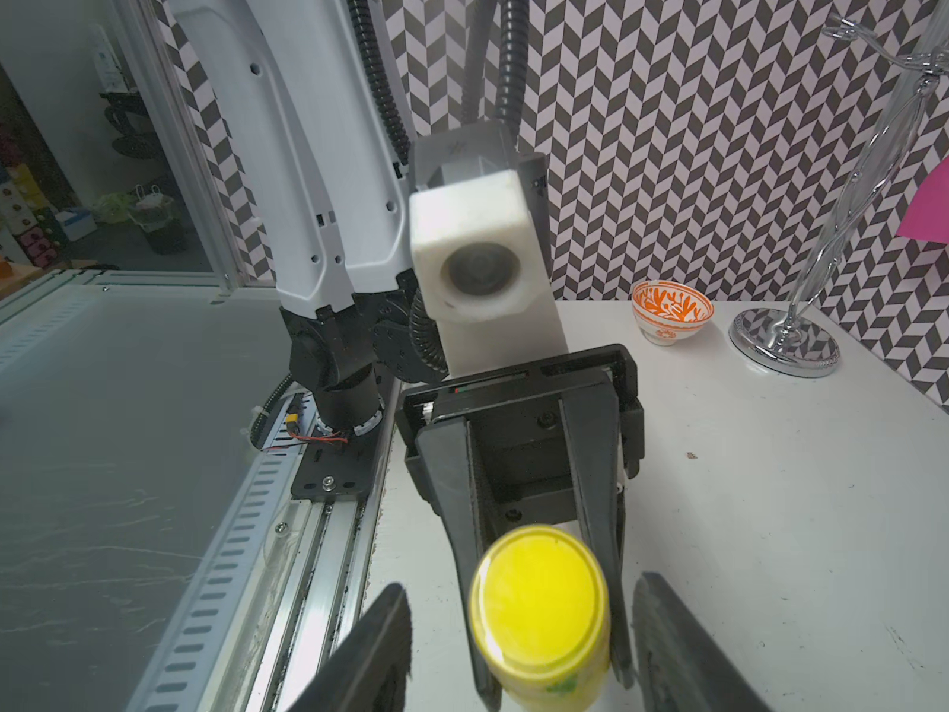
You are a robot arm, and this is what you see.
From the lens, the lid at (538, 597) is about 9.2 cm away.
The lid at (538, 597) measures 3.1 cm across.
